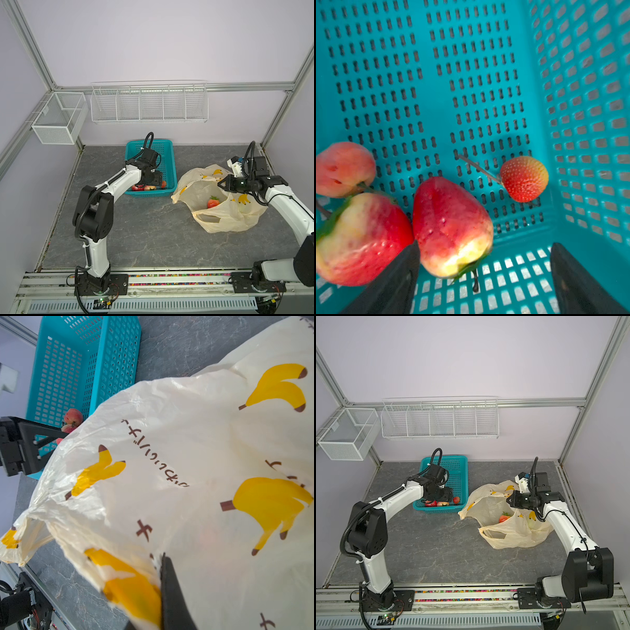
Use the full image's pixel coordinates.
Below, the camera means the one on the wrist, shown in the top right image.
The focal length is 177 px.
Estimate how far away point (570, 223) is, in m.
0.164
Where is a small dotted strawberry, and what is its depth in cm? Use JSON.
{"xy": [524, 178], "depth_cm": 14.1}
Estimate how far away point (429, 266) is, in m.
0.123
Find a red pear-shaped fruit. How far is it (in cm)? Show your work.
Position in the image: (452, 225)
Endpoints: (413, 235), (489, 215)
Size in the image = √((489 − 413)² + (235 − 215)²) = 79 px
Actual size ≈ 5.8 cm
Distance = focal length × actual size / size in the image = 177 × 5.8 / 79 = 13.0 cm
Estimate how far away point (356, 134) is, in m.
0.158
